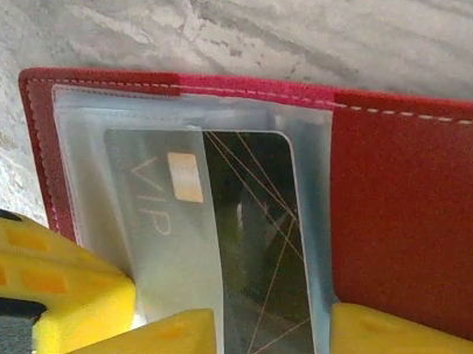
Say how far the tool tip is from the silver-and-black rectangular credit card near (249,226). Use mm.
around 21 millimeters
